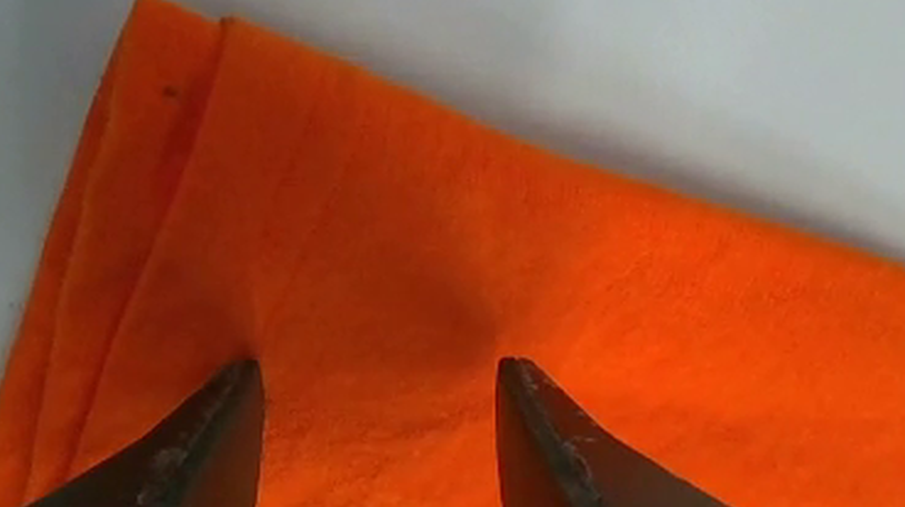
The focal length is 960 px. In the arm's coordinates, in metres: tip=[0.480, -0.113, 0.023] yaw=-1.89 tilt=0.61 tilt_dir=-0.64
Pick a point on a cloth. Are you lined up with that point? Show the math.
Cloth: at (378, 483)
Spot straight below the gripper: (361, 361)
Gap right in the picture ~ 0.002 m
Gap up in the picture ~ -0.023 m
Picture right, in the arm's axes = (cos(yaw), sin(yaw)) = (cos(-1.89), sin(-1.89)) = (-0.314, -0.949)
Picture up, in the arm's axes = (-sin(yaw), cos(yaw)) = (0.949, -0.314)
Move = gap right * picture right + gap up * picture up = 0.002 * (-0.314, -0.949) + (-0.023) * (0.949, -0.314) = (-0.022, 0.005) m
New position = tip + move = (0.480, -0.113) + (-0.022, 0.005) = (0.458, -0.108) m
Distance to move = sqrt((-0.022)**2 + 0.005**2) = 0.023 m
Lined up (within 0.02 m)? 0.023 >= 0.02, so no
